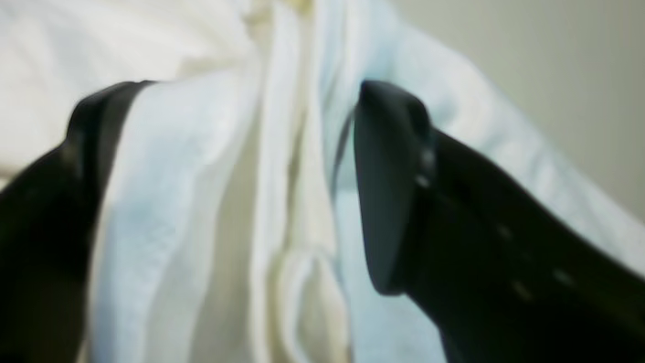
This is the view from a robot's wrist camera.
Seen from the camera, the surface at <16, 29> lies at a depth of 16.8 centimeters.
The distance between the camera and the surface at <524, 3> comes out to 22.6 centimeters.
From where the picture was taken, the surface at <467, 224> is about 7.5 centimeters away.
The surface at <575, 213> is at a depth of 22.0 centimeters.
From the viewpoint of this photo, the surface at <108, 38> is 17.9 centimeters away.
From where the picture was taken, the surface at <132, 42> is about 18.1 centimeters away.
